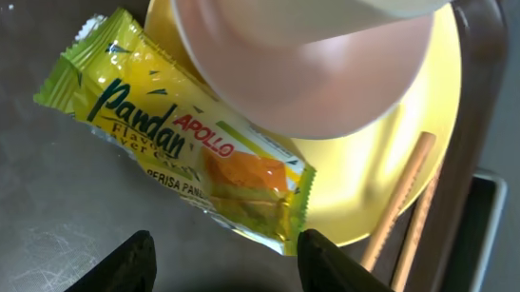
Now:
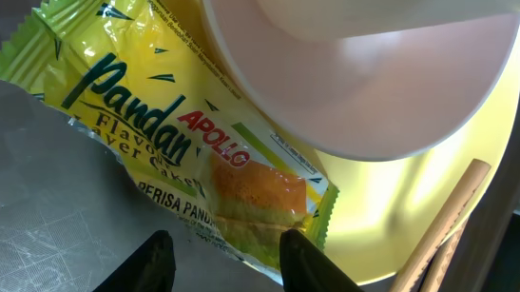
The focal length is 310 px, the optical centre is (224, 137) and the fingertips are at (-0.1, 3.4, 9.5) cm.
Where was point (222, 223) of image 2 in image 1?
[217, 201]
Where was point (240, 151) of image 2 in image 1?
[225, 144]
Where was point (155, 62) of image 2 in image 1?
[150, 81]
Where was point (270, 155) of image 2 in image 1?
[251, 145]
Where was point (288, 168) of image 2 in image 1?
[267, 154]
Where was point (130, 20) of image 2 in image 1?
[129, 53]
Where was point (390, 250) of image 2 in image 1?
[365, 217]
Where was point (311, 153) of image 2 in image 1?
[286, 140]
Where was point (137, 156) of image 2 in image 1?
[144, 151]
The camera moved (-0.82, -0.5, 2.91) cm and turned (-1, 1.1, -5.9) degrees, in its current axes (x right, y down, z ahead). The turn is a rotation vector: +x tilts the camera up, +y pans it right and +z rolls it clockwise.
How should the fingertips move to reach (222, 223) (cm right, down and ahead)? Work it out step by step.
Same point in image 1: (217, 201)
Lens distortion: small
Without the rotation = (217, 201) rotated by (1, -1.1, 5.9) degrees = (205, 194)
Parallax in y = 194 - 223 = -29 px
Pixels from centre = 194 - 137 = 57 px
Depth = (focal length * move down - pixels from centre * move ahead) / parallax = (310 * (-0.5) - 57 * 2.91) / (-29) = (-155 - 165.87) / (-29) = -320.87 / (-29) = 11.1 cm
Right of the camera = (x - centre x) * depth / focal length = (222 - 224) * 11.1 / 310 = -0.1 cm
Down from the camera = (y - centre y) * depth / focal length = (223 - 137) * 11.1 / 310 = 3.1 cm
From the fingertips = (right, down, depth) - fingertips = (-0.1, 3.1, 11.1) - (-0.1, 3.4, 9.5) = (0.0, -0.3, 1.6) cm
Between the fingers? no
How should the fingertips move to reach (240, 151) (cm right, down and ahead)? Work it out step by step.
Same point in image 1: (225, 144)
Lens distortion: small
Without the rotation = (225, 144) rotated by (1, -1.1, 5.9) degrees = (219, 138)
Parallax in x = 219 - 240 = -21 px
Pixels from centre = 219 - 224 = -5 px
Depth = (focal length * move right - pixels from centre * move ahead) / parallax = (310 * (-0.82) - (-5) * 2.91) / (-21) = (-254.2 - (-14.55)) / (-21) = -239.65 / (-21) = 11.4 cm
Right of the camera = (x - centre x) * depth / focal length = (240 - 224) * 11.4 / 310 = 0.6 cm
Down from the camera = (y - centre y) * depth / focal length = (151 - 137) * 11.4 / 310 = 0.5 cm
From the fingertips = (right, down, depth) - fingertips = (0.6, 0.5, 11.4) - (-0.1, 3.4, 9.5) = (0.7, -2.9, 1.9) cm
Between the fingers? no
